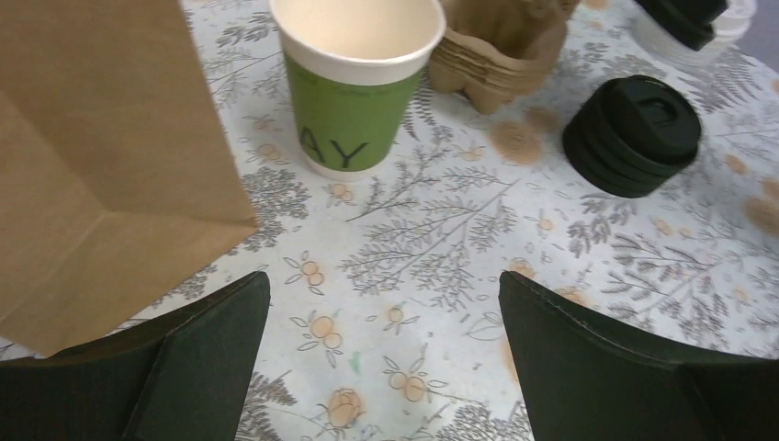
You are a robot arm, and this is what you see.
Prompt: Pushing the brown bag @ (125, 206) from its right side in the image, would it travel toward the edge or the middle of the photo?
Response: the edge

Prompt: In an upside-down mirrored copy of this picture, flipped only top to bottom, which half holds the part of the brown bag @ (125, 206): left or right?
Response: left

